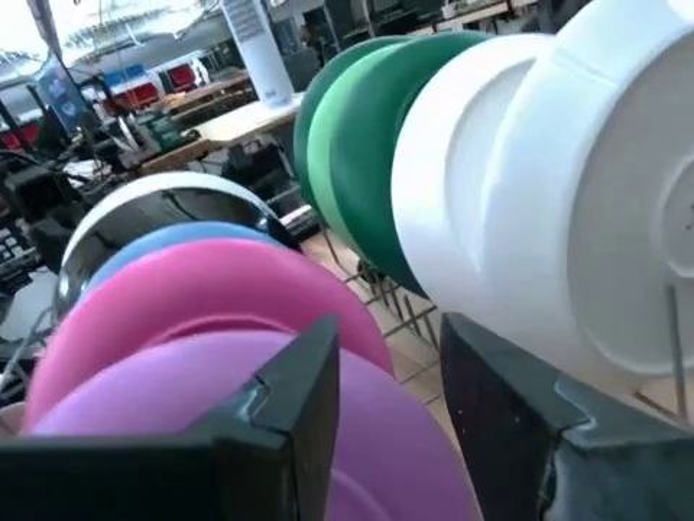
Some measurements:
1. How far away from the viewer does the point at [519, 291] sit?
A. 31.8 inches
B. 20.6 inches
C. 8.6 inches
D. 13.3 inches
C
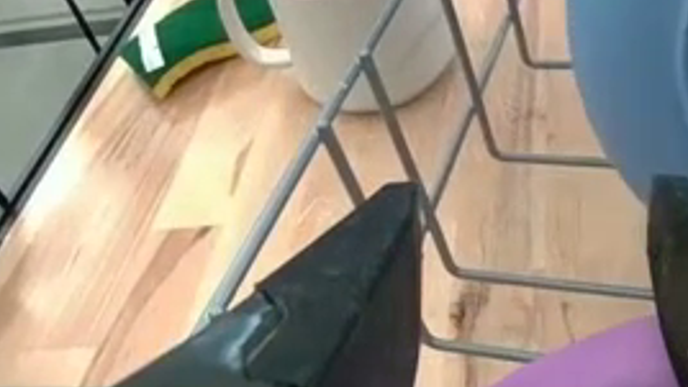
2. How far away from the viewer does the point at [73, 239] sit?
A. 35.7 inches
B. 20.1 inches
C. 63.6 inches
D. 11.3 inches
B
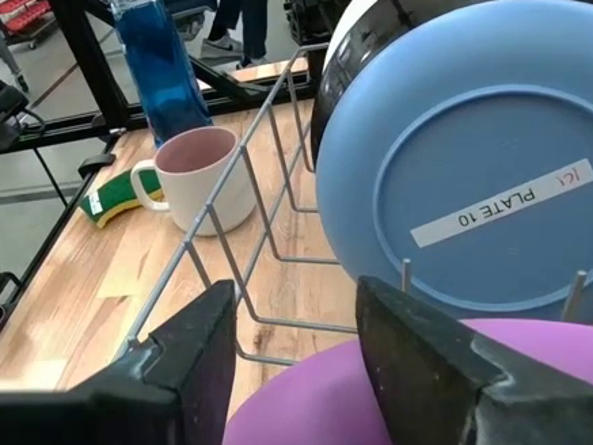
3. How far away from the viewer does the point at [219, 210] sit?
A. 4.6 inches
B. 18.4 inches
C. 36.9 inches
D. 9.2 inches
B
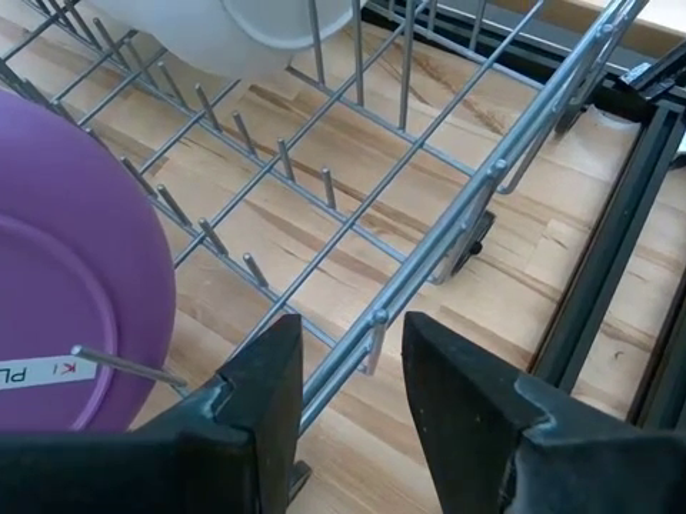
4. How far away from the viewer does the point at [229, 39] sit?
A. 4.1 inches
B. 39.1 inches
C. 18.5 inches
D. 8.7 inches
D
